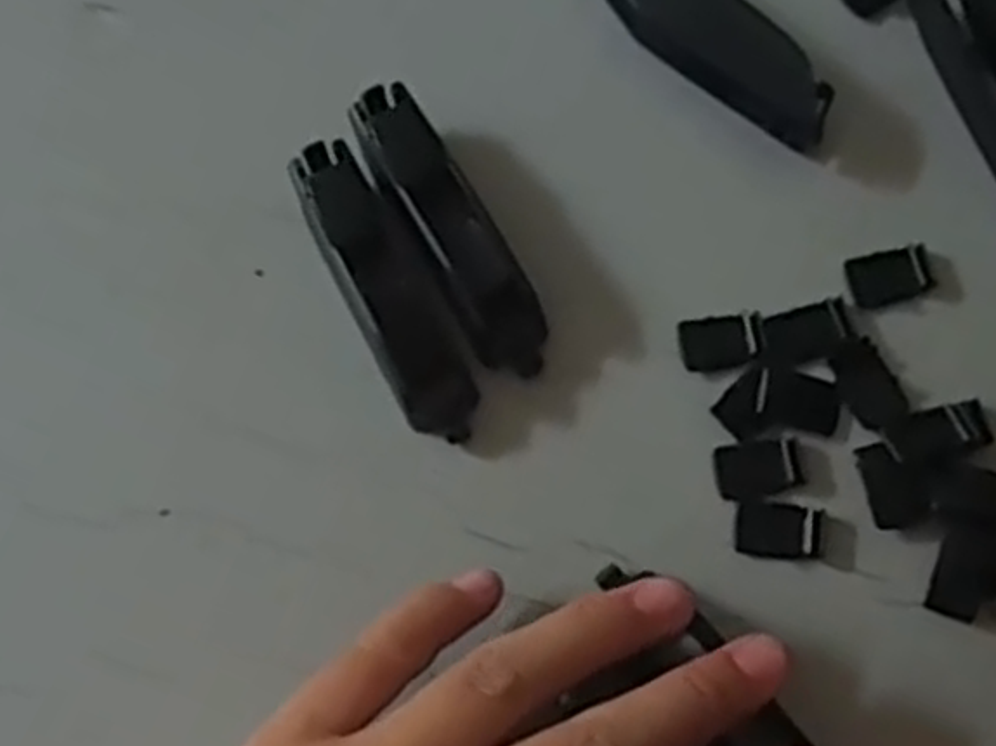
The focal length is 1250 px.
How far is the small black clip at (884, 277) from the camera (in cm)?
29.9
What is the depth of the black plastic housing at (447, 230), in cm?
29.3
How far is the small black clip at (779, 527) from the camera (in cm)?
28.4
